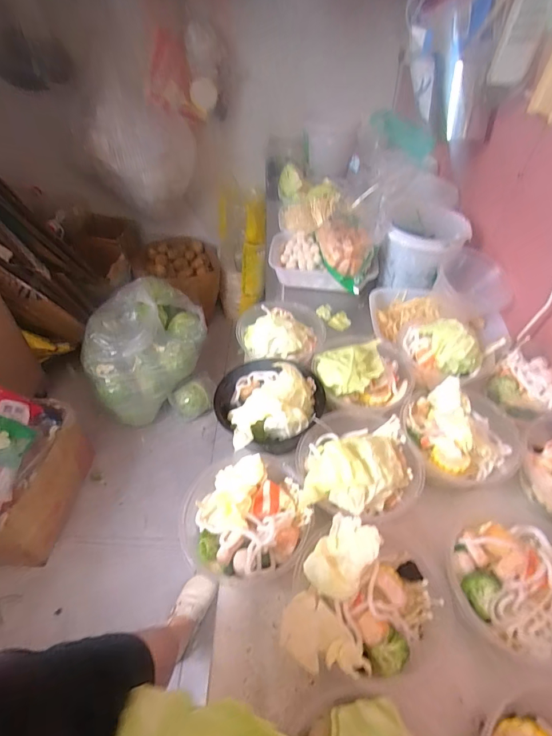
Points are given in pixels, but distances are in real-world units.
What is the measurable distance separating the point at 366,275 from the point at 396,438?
22.45 inches

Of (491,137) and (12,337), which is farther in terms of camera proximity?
(12,337)

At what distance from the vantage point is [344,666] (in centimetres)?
35.8

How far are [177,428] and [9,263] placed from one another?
0.948m

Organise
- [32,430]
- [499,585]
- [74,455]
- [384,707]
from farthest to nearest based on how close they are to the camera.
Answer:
[74,455]
[32,430]
[499,585]
[384,707]

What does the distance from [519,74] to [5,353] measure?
6.633 ft

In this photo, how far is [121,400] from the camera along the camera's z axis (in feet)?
5.290

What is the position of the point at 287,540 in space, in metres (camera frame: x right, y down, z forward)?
(0.014, 0.204, 0.449)

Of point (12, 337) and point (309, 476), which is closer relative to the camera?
point (309, 476)

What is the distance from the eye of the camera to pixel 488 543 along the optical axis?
43.9 cm

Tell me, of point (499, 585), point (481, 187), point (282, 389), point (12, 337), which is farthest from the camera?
point (12, 337)

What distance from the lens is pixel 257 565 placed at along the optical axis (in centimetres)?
43.3

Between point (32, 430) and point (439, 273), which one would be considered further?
point (32, 430)

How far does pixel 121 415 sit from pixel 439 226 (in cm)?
142.4

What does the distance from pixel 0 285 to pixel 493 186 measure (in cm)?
173.0

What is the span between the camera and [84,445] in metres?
1.528

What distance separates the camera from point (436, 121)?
39.70 inches

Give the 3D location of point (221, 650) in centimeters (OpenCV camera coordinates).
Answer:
(-6.2, 32.1, 43.1)

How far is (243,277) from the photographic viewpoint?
2096mm

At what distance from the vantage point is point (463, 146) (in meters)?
0.977

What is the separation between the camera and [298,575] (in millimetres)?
427

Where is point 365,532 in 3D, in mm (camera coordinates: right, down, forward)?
(102, 187, 430)

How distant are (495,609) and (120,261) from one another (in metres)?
2.065
